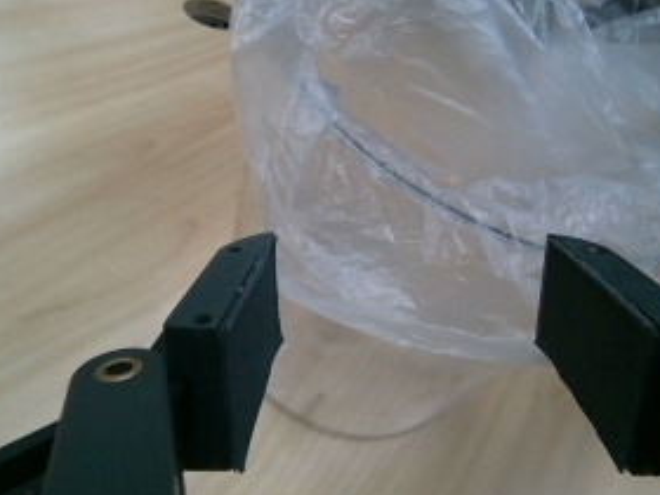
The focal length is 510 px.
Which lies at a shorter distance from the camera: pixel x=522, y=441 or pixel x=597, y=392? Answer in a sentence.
Pixel x=597, y=392 is nearer.

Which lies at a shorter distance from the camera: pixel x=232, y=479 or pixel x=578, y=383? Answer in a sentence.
Pixel x=578, y=383 is nearer.

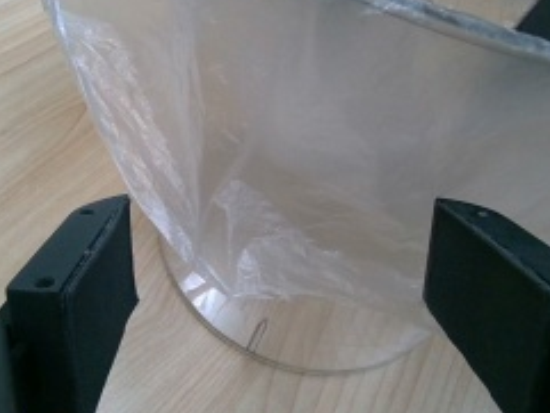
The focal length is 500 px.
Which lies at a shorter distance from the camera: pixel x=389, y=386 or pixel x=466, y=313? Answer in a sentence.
Pixel x=466, y=313 is nearer.

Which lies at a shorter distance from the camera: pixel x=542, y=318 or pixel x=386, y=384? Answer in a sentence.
Pixel x=542, y=318 is nearer.

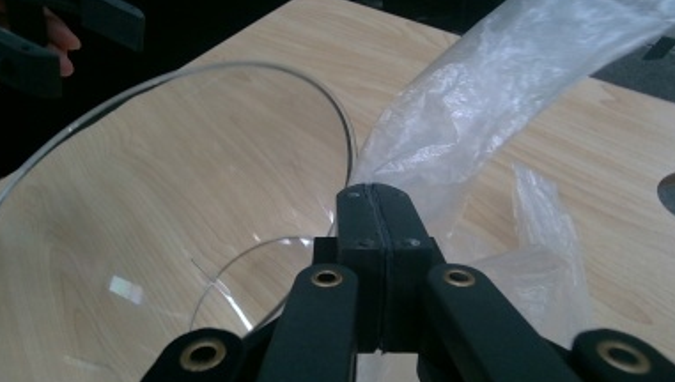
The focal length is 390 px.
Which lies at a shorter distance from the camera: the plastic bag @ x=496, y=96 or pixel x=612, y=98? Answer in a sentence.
The plastic bag @ x=496, y=96 is nearer.

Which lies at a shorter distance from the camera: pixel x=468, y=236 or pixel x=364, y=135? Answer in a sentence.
Pixel x=468, y=236 is nearer.

